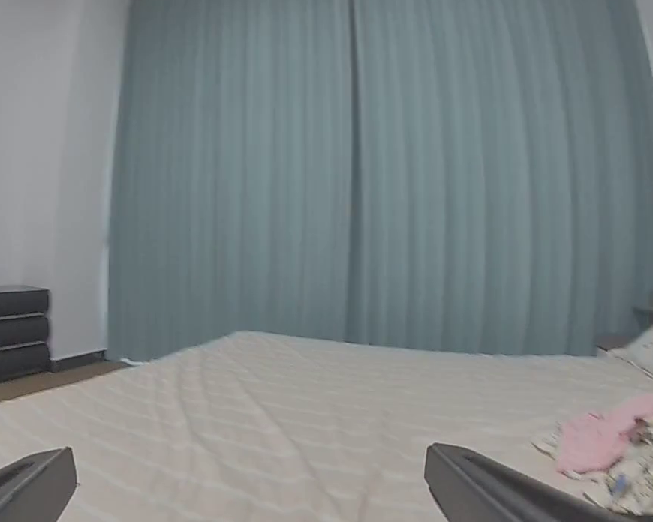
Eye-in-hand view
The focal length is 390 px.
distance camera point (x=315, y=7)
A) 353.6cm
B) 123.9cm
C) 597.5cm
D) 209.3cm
D
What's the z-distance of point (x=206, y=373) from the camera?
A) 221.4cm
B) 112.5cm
B
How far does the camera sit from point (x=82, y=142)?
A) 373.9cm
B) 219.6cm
B
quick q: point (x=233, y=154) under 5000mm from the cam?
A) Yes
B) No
A
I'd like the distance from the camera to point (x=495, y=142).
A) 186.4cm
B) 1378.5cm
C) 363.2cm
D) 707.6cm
A
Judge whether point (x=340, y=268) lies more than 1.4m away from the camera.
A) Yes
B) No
A
